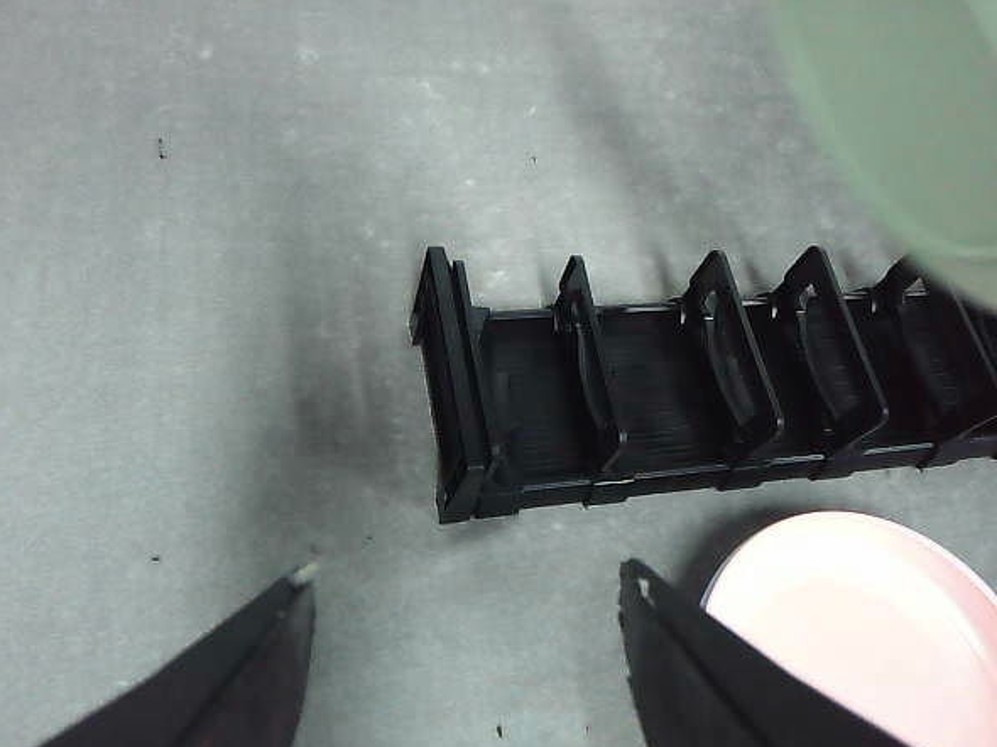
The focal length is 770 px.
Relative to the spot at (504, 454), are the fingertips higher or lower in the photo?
lower
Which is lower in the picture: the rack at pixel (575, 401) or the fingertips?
the fingertips
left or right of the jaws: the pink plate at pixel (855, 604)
right
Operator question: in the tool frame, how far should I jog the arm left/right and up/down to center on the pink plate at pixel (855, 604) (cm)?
21.0 cm to the right, 17.9 cm down
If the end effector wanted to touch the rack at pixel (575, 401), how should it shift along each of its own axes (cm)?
5.9 cm to the right, 7.9 cm down, 29.9 cm forward
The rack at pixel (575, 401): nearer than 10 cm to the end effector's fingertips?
no
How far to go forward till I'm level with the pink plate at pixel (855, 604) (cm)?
approximately 25.1 cm
